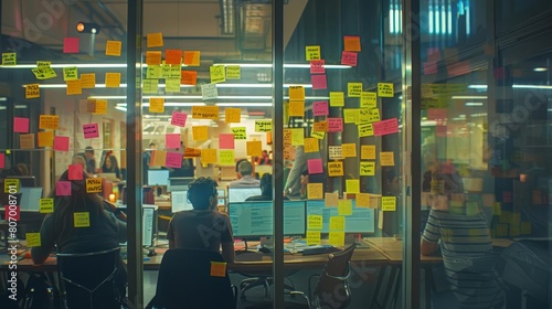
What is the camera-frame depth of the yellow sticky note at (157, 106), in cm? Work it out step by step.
Edge pixels: (148, 106), (164, 106)
Real span across the line of sight ≈ 12.3 cm
Span in pixels = 164 - 148 = 16 px
Focal length ≈ 480 px
Depth = focal length × real span / span in pixels = 480 × 12.3 / 16 = 369.0 cm
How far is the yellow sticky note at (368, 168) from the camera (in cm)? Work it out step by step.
Edge pixels: (359, 168), (375, 168)
Real span across the line of sight ≈ 13.5 cm
Span in pixels = 375 - 359 = 16 px
Depth = focal length × real span / span in pixels = 480 × 13.5 / 16 = 405.0 cm
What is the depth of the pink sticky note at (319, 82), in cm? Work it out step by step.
Edge pixels: (311, 81), (327, 81)
Real span across the line of sight ≈ 12.9 cm
Span in pixels = 327 - 311 = 16 px
Depth = focal length × real span / span in pixels = 480 × 12.9 / 16 = 387.0 cm
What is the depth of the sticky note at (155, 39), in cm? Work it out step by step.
Edge pixels: (146, 40), (163, 40)
Real span across the line of sight ≈ 12.9 cm
Span in pixels = 163 - 146 = 17 px
Depth = focal length × real span / span in pixels = 480 × 12.9 / 17 = 364.2 cm
